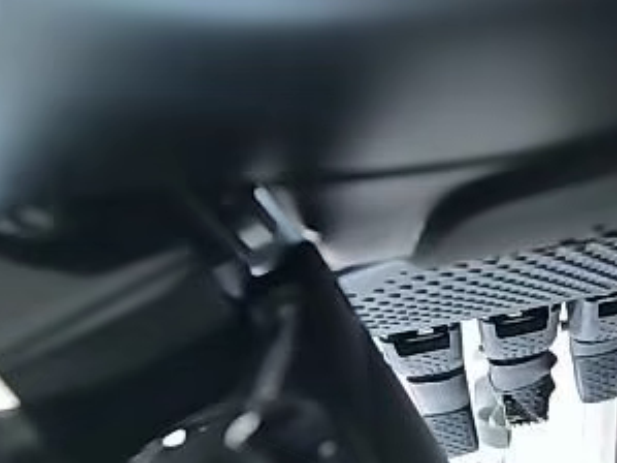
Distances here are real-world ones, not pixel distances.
Prompt: How much is the distance from point <477, 259> to point <613, 317>?
Response: about 0.061 meters

Prompt: what depth is point <477, 168> at
Response: about 0.059 meters

Prompt: Which one is less deep in the scene, point <613, 317> or point <252, 412>?
Response: point <252, 412>

Prompt: How far does the camera sit from point <611, 224>?
Response: about 0.069 meters

Prompt: Distance of point <325, 313> from the lens?
Response: about 0.063 meters

Prompt: How far into the scene is point <258, 453>, counting from the camera?
Response: about 0.056 meters

Prompt: Depth of point <477, 259> from the viewer?
Response: about 0.075 meters

